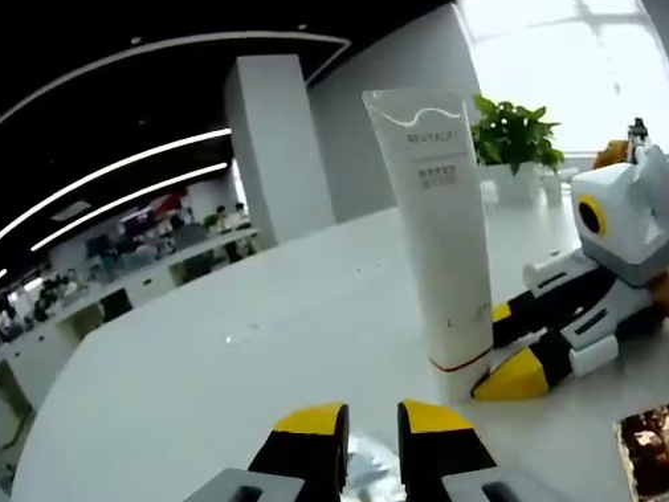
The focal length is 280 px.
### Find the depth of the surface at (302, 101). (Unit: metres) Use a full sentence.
The surface at (302, 101) is at a depth of 2.701 m.

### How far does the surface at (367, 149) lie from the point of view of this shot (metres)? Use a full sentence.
From the lens, the surface at (367, 149) is about 3.190 m away.

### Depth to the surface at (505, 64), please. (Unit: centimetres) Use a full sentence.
The range from the camera to the surface at (505, 64) is 161.0 cm.

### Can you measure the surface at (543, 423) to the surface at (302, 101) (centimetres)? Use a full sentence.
The distance separating the surface at (543, 423) and the surface at (302, 101) is roughly 314.2 cm.

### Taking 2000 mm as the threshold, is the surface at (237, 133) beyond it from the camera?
Yes

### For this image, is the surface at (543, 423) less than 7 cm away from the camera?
No

